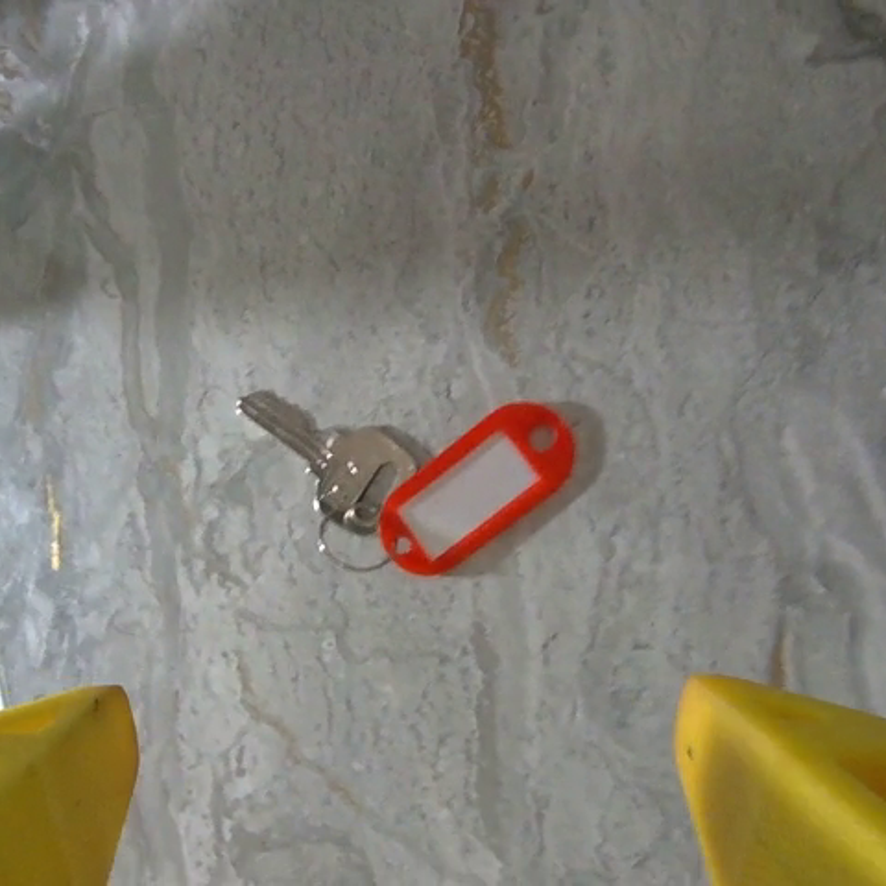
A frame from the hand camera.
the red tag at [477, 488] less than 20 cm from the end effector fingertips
yep
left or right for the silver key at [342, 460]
left
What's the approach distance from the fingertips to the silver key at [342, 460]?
87 mm
